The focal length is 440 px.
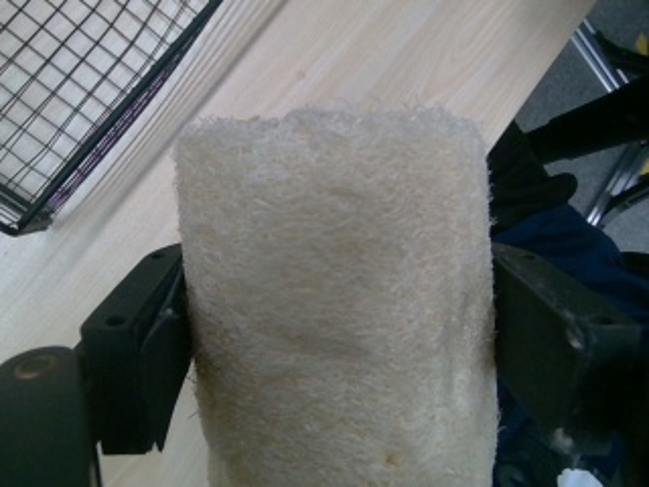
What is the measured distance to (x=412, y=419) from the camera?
0.250ft

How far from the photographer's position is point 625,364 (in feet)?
0.23

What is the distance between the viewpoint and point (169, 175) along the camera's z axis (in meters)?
0.26

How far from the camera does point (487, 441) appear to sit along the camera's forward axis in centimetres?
8.6

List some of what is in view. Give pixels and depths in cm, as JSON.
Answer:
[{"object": "loofah", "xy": [333, 305], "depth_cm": 7.3}]

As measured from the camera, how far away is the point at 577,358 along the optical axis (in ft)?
0.23

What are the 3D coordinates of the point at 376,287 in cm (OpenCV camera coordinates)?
(0.8, 0.7, 7.3)

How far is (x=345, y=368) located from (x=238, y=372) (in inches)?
0.77

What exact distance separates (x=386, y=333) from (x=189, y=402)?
0.24 m

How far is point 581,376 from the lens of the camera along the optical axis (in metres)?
0.07

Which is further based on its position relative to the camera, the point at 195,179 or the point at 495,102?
the point at 495,102

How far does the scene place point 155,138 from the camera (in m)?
0.26

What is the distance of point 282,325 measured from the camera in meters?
0.07

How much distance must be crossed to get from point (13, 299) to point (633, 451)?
0.27 meters

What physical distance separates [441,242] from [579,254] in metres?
0.42

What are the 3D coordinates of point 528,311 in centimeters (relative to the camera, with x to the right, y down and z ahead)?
(3.6, 1.2, 8.1)

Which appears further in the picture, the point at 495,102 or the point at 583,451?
the point at 495,102
